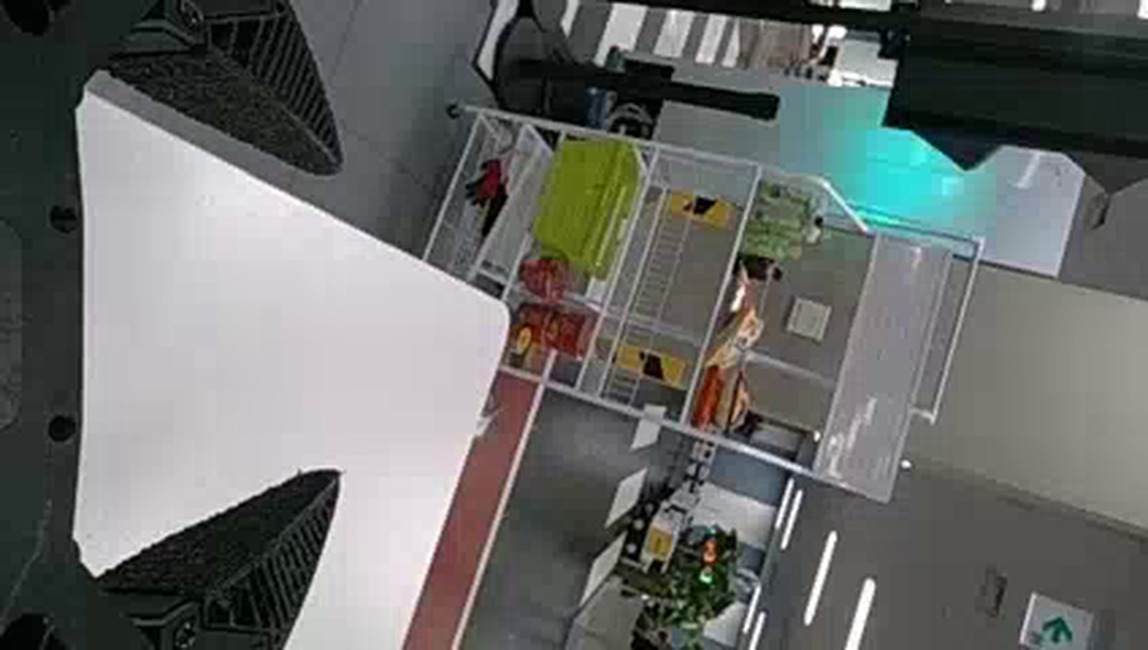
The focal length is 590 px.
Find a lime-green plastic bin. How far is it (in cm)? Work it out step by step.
Location: (586, 204)
Edge pixels: (565, 258), (610, 139)
Size in pixels = sqrt((610 - 565)^2 + (258 - 139)^2) = 127 px
Physical size ≈ 34.8 cm
Distance from the camera = focal length * physical size / size in pixels = 590 * 34.8 / 127 = 161.7 cm
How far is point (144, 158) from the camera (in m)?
0.231
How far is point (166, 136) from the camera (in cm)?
23.7
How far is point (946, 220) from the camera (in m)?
2.026
